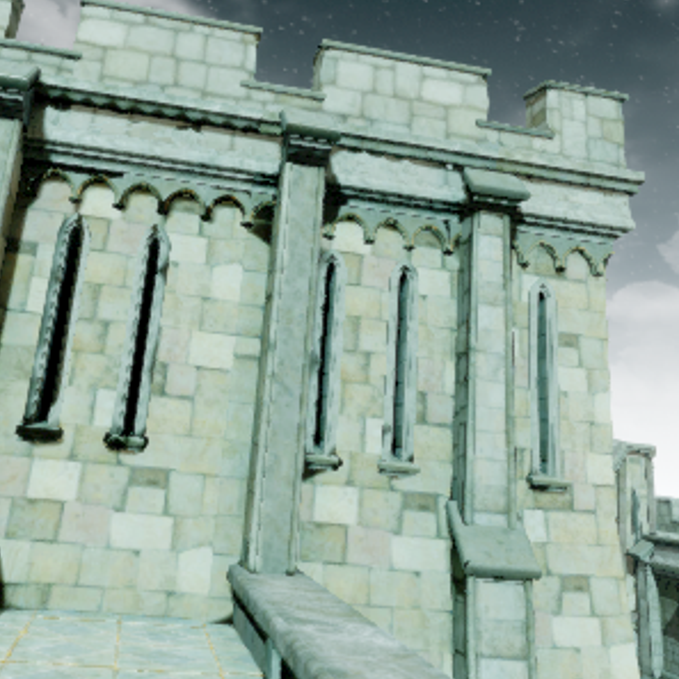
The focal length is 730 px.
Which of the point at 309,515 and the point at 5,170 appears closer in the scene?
the point at 5,170

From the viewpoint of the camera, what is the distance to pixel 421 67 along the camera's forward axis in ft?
32.1

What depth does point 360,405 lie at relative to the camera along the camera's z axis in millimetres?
9144

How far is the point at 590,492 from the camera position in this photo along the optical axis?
9776 mm

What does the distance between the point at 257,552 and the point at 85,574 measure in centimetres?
185

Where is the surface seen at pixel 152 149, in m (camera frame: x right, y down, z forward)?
(-2.31, -2.36, 8.60)

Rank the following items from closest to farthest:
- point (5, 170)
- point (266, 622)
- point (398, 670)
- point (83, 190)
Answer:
point (398, 670)
point (266, 622)
point (5, 170)
point (83, 190)

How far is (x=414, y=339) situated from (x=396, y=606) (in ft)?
10.0

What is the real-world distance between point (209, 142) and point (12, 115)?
7.69ft

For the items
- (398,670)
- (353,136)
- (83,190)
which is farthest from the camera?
(353,136)

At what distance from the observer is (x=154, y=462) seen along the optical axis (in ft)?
27.6

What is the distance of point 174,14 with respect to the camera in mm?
8914

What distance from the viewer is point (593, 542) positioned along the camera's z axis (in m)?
9.66

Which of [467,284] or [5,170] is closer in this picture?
[5,170]

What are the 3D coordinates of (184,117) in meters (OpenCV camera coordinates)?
(-1.94, -2.79, 8.70)

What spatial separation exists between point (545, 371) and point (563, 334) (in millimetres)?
550

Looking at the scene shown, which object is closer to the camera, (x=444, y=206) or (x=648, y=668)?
(x=444, y=206)

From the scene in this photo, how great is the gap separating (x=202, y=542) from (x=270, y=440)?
1388 millimetres

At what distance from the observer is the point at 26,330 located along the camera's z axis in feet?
26.9

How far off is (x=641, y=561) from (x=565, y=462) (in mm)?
22381

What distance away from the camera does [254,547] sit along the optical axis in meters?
7.99

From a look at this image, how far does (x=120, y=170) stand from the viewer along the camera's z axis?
8640mm

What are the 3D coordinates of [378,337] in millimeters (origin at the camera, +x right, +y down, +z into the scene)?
(459, -90, 9332)
